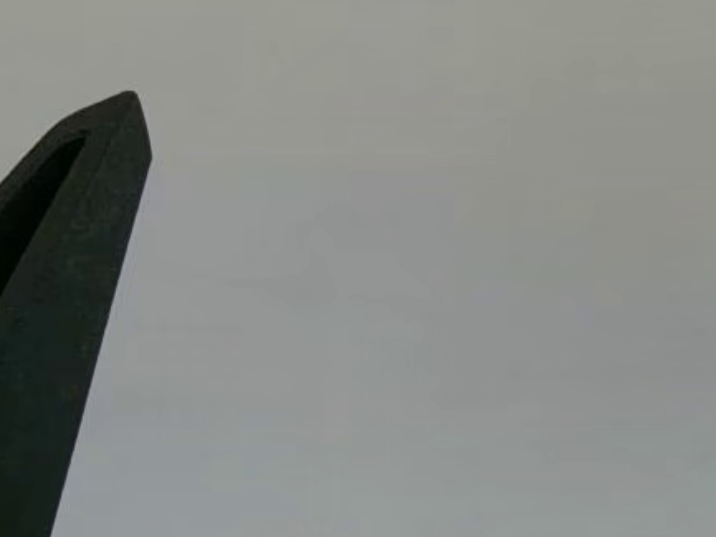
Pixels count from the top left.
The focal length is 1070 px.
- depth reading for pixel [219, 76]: 49.8 cm.
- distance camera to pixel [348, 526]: 33.5 cm.
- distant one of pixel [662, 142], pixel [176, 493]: Pixel [662, 142].
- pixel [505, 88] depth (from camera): 48.1 cm.
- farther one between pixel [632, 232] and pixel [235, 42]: Pixel [235, 42].
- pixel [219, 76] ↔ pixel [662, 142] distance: 20.5 cm.
